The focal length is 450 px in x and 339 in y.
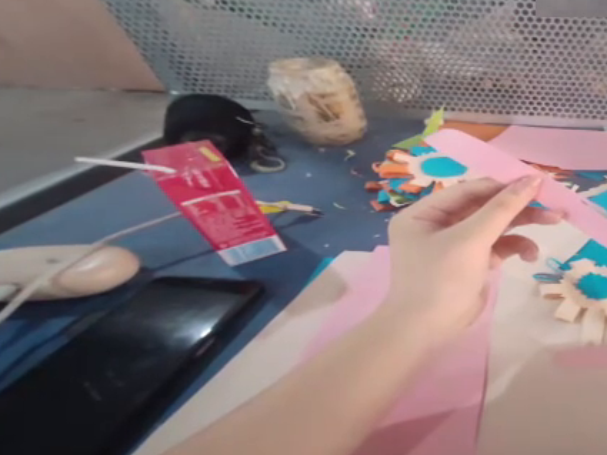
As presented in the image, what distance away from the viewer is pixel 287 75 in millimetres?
589

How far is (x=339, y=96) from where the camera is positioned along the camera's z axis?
590 millimetres

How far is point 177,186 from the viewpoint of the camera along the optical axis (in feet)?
1.311

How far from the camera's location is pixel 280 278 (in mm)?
417

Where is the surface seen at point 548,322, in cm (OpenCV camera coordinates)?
(14.3, 8.7, 28.2)

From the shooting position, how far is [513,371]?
0.261 m

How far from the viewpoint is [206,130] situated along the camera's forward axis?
62.4cm

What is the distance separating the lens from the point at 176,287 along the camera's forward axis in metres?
0.431

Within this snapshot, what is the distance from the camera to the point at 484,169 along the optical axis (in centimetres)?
24.3

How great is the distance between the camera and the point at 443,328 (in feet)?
0.726

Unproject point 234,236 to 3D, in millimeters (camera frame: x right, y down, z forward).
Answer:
(-45, 9, 431)
